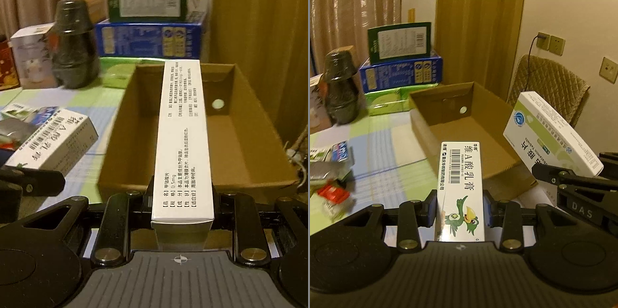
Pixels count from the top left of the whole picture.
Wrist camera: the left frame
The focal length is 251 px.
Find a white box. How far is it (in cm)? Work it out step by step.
Pixel: (184, 142)
Edge pixels: (156, 155), (208, 155)
Apparent size = 208 - 156 = 52 px
Actual size ≈ 2.1 cm
Distance from the camera = focal length * actual size / apparent size = 251 * 2.1 / 52 = 10.1 cm
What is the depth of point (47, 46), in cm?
60.3
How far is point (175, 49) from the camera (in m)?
0.583
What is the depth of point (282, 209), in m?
0.078
